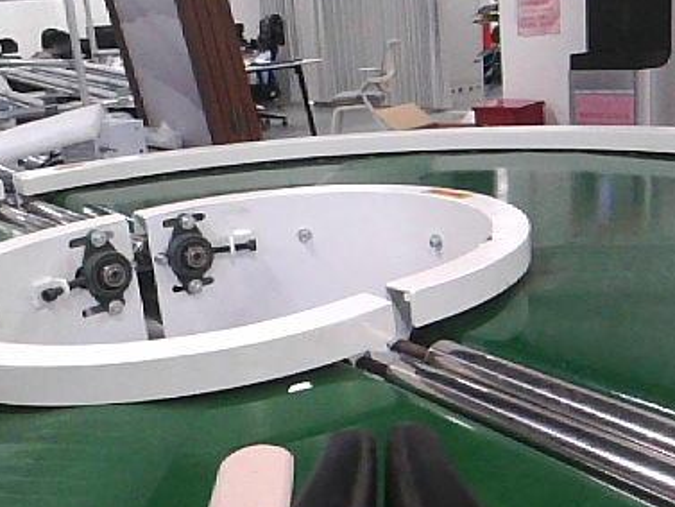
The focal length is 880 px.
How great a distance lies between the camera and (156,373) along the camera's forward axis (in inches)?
25.04

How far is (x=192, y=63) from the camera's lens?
2.07 meters

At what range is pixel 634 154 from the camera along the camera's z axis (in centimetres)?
144.6

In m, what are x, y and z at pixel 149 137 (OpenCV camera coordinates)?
(-0.465, -0.290, 2.229)

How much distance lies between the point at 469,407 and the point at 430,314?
14.5cm

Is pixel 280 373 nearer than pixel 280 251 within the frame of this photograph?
Yes

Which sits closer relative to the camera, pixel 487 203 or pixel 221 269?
pixel 487 203

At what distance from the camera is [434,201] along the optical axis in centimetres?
108.2

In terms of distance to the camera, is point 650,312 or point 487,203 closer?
point 650,312

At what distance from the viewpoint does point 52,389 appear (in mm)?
647

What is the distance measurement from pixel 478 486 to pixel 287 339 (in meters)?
0.21

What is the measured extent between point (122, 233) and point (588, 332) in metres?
0.62

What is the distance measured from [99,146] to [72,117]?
0.08 m

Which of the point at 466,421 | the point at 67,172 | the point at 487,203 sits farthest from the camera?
the point at 67,172

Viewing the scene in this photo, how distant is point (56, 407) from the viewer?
2.143 feet

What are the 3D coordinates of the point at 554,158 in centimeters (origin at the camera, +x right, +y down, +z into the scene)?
(36.7, -16.1, 148.4)

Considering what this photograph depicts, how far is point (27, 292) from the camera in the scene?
1014 mm

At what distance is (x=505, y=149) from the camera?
5.347 feet

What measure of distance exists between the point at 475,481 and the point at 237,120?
5.643 ft

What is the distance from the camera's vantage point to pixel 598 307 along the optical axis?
75.8 centimetres

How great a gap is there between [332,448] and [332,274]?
3.441 feet

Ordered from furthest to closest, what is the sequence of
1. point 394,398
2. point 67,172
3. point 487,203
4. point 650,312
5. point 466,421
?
point 67,172 → point 487,203 → point 650,312 → point 394,398 → point 466,421

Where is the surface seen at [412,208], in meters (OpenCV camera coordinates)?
(0.095, -0.057, 1.109)
